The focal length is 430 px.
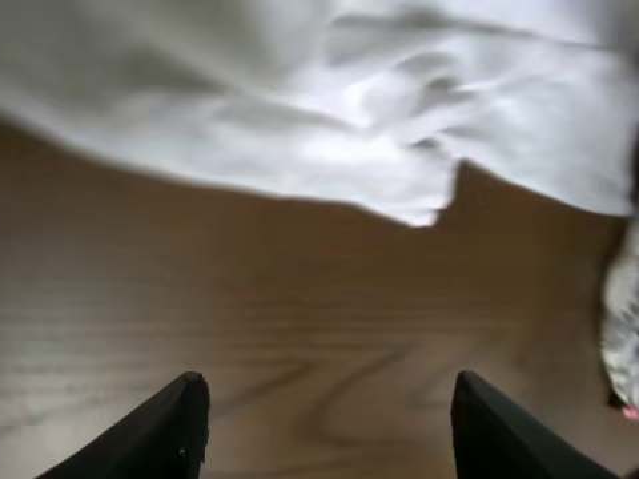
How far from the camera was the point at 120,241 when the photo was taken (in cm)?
19.7

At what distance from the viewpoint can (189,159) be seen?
20.7 cm

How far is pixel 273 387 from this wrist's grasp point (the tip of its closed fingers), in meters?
0.175

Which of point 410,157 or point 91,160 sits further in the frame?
point 410,157

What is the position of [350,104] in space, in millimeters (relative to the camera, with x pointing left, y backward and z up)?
(-18, -242, 76)

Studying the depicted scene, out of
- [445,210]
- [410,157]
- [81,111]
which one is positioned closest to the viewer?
[81,111]

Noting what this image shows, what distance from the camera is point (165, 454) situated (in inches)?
2.88

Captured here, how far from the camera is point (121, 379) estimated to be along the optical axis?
0.682 feet

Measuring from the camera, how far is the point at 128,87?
18.6 cm

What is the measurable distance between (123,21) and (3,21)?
1.65 inches

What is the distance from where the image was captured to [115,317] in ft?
0.661

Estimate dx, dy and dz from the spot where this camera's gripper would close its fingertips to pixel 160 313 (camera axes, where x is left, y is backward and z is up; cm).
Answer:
(7.8, -11.8, -0.2)

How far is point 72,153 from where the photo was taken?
0.180 m

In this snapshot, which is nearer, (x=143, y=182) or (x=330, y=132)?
(x=143, y=182)

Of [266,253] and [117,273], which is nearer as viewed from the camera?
[117,273]

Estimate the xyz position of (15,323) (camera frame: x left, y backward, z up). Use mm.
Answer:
(127, -180, -35)

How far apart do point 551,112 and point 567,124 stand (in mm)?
29

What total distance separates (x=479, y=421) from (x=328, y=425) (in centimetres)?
23.3

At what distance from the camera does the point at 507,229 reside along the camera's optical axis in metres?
0.362

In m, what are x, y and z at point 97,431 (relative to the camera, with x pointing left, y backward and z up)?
(0.106, -0.206, -0.092)

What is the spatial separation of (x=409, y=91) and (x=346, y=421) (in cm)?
22.0

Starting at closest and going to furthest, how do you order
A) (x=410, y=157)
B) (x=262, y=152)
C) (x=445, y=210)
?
(x=262, y=152) < (x=410, y=157) < (x=445, y=210)

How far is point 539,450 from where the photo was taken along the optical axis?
60 millimetres

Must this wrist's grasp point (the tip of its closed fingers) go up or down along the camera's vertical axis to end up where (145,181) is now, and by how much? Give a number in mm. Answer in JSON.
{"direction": "up", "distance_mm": 60}

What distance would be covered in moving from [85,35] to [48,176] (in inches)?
2.34

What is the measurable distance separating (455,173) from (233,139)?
0.564 ft

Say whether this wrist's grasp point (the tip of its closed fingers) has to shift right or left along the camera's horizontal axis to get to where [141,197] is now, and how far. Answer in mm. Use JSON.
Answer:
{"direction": "left", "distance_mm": 81}
